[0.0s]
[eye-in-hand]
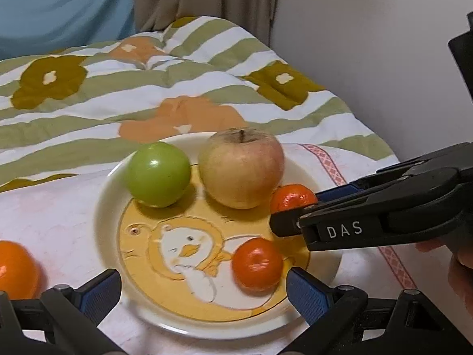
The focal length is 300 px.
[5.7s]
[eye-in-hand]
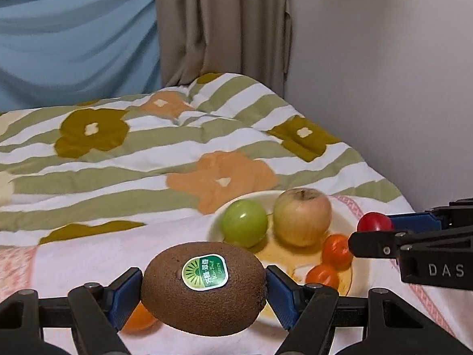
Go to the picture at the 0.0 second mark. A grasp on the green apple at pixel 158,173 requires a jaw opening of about fifty-four millimetres.
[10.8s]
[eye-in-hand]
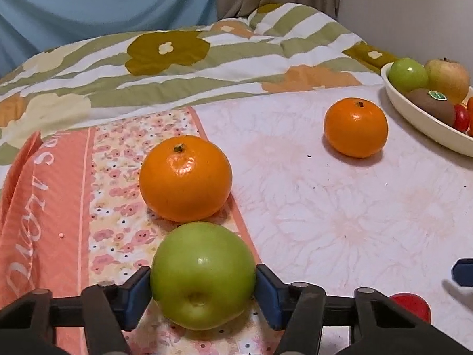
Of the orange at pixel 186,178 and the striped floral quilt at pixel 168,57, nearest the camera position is the orange.
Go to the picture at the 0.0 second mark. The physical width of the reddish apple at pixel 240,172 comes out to seventy millimetres.
